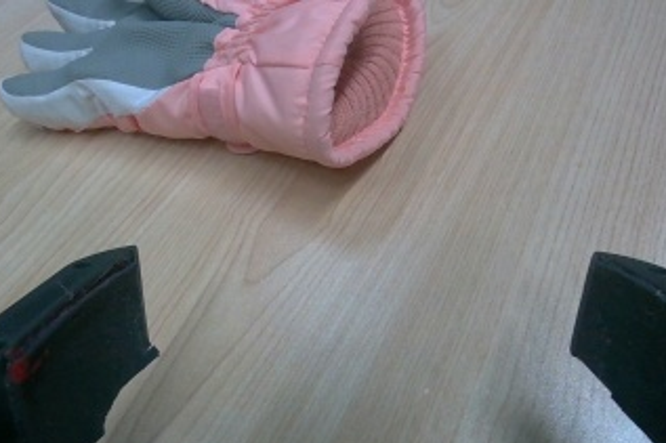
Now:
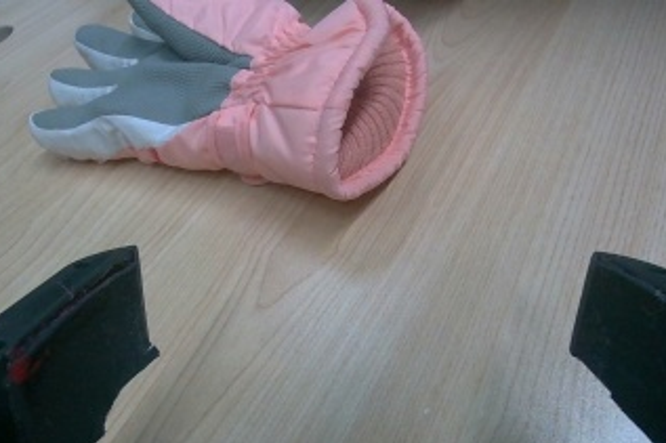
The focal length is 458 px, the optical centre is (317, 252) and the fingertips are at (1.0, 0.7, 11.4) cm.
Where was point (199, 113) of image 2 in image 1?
[181, 75]
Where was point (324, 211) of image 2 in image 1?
[316, 179]
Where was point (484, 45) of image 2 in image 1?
[485, 5]
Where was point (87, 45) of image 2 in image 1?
[62, 7]
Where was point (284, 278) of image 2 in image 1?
[274, 251]
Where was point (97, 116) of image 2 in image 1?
[72, 81]
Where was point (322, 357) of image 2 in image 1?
[315, 335]
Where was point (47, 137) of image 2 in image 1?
[19, 105]
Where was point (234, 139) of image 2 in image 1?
[218, 103]
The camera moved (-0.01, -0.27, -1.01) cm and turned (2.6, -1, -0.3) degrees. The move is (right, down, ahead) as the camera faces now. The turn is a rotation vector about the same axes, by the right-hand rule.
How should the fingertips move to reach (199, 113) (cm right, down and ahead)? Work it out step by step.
Match in image 1: (181, 75)
Lens distortion: small, but the parallax is too slight for a reliable depth
Depth ≈ 19.0 cm
Right of the camera = (x − centre x) × depth / focal length = (199 − 317) × 19.0 / 458 = -4.9 cm
Down from the camera = (y − centre y) × depth / focal length = (113 − 252) × 19.0 / 458 = -5.8 cm
Offset = (right, down, depth) − fingertips = (-4.9, -5.8, 19.0) − (1.0, 0.7, 11.4) = (-5.9, -6.5, 7.6) cm
Between the fingers? no
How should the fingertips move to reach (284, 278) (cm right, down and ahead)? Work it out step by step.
Match in image 1: (274, 251)
Lens distortion: small
Without the rotation = (274, 251) rotated by (-2.6, 1, 0.3) degrees = (282, 272)
Shift in y = 272 − 278 = -6 px, too small to triangulate
Depth ≈ 16.4 cm
Right of the camera = (x − centre x) × depth / focal length = (284 − 317) × 16.4 / 458 = -1.2 cm
Down from the camera = (y − centre y) × depth / focal length = (278 − 252) × 16.4 / 458 = 0.9 cm
Offset = (right, down, depth) − fingertips = (-1.2, 0.9, 16.4) − (1.0, 0.7, 11.4) = (-2.2, 0.2, 5.0) cm
Between the fingers? no
